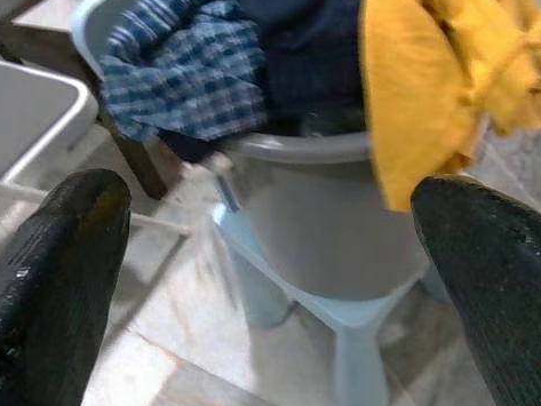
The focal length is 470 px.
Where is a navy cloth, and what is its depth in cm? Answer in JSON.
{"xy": [302, 5], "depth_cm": 32.0}
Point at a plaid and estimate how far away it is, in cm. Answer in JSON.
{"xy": [183, 62], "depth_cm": 35.4}
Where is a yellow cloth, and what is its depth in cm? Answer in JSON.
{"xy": [460, 45], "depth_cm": 31.5}
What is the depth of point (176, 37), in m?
0.358
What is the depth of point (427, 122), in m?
0.306
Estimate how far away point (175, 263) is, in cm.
104.4
